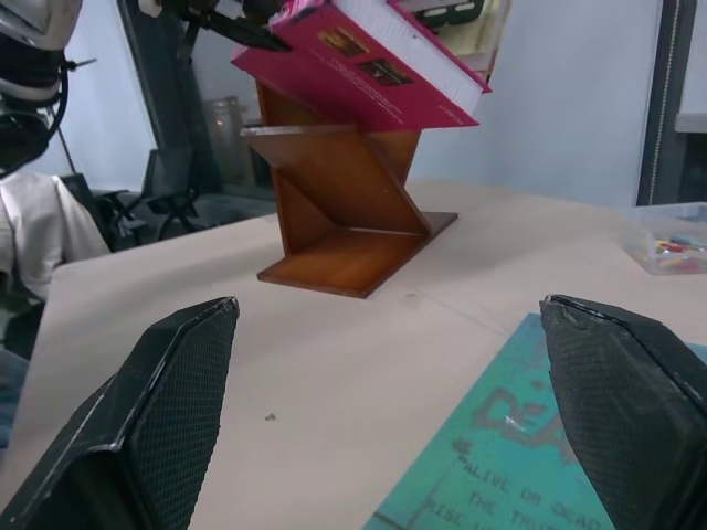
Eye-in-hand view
What's nearer the camera in this picture, the spot at pixel (175,337) or the spot at pixel (431,74)?
the spot at pixel (175,337)

What's nearer the camera in this picture, the spot at pixel (361,99) or the spot at pixel (409,224)?
the spot at pixel (361,99)

What's nearer the camera in this picture, the spot at pixel (657,422) or the spot at pixel (355,92)?
the spot at pixel (657,422)

Compute the depth of the spot at pixel (646,166) in camera coordinates.
approximately 73.5 cm

In the actual world, the spot at pixel (657,422) is how far from the spot at pixel (409,224)?
approximately 54.4 cm

